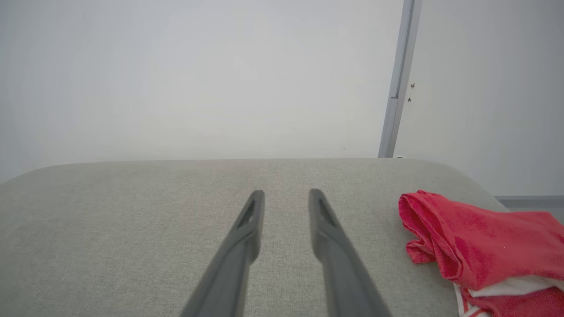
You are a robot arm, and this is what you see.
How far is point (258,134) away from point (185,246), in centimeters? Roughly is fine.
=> Around 44 cm.
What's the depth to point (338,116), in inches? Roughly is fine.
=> Depth: 24 in.
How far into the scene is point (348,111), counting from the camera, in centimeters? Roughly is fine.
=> It's roughly 61 cm from the lens.
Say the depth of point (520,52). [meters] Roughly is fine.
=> 0.51 m, roughly.
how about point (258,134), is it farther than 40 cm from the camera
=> Yes.
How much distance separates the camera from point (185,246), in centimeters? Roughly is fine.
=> I'd say 25 cm.
